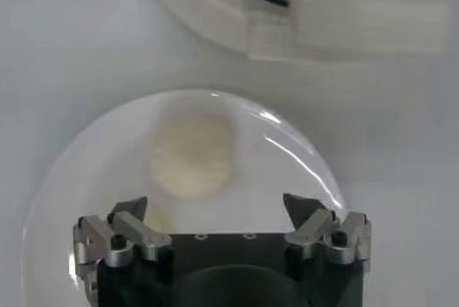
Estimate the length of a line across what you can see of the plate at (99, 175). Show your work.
True span ≈ 27.0 cm
Edge pixels: (23, 233), (301, 134)
Span in the image = √((301 - 23)² + (233 - 134)²) = 295 px
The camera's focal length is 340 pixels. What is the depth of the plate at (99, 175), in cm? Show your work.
Depth = focal length × true span / span in the image = 340 × 27.0 / 295 = 31.1 cm
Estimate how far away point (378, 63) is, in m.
0.36
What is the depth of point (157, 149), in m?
0.32
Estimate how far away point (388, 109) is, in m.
0.36
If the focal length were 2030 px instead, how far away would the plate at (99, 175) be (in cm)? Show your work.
Depth = focal length × true span / span in the image = 2030 × 27.0 / 295 = 185.8 cm
